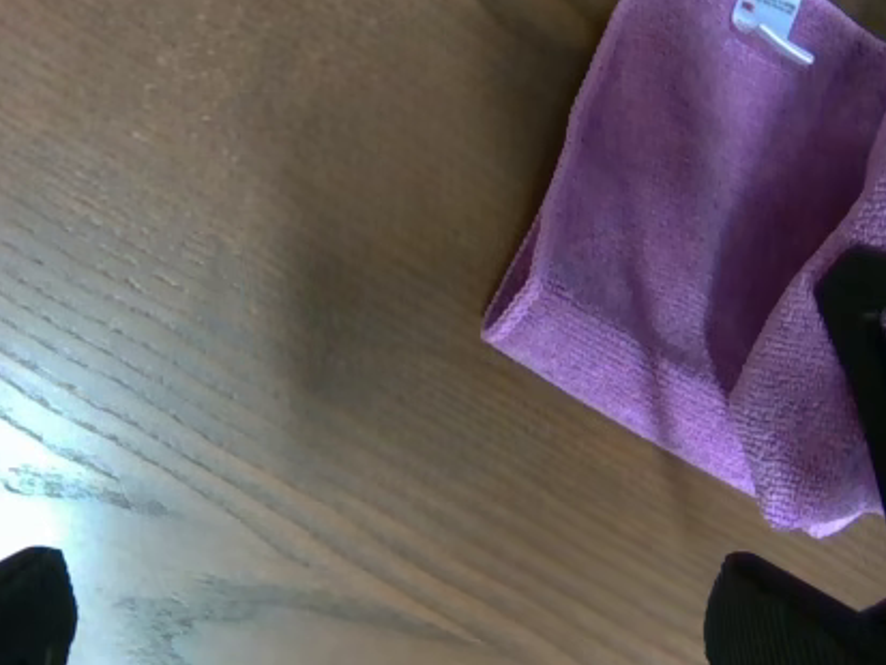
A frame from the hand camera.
### Q: in the gripper frame, how should the end effector translate to align with the cloth seen at (x=724, y=157) (cm)? Roughly is fine.
right: 11 cm, then up: 3 cm

